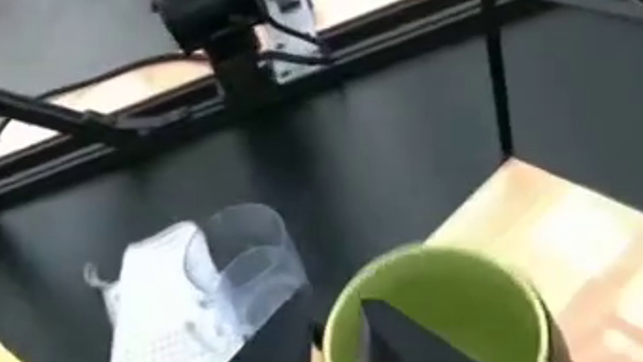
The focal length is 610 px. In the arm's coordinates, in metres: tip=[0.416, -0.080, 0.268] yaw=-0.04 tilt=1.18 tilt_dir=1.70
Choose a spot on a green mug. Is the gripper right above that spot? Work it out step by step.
Green mug: at (459, 315)
Going straight down, the gripper lands: below the image
Offset right in the image ≈ 0.019 m
Offset up in the image ≈ 0.094 m
Image right, in the arm's axes = (cos(yaw), sin(yaw)) = (cos(-0.04), sin(-0.04)) = (0.999, -0.040)
Image up, in the arm's axes = (-sin(yaw), cos(yaw)) = (0.040, 0.999)
Move = offset right × image right + offset up × image up = 0.019 × (0.999, -0.040) + 0.094 × (0.040, 0.999) = (0.023, 0.093) m
New position = tip + move = (0.416, -0.080) + (0.023, 0.093) = (0.439, 0.013) m
Distance to move = √(0.023² + 0.093²) = 0.096 m
Lined up (within 0.02 m)? 0.096 ≥ 0.02, so no
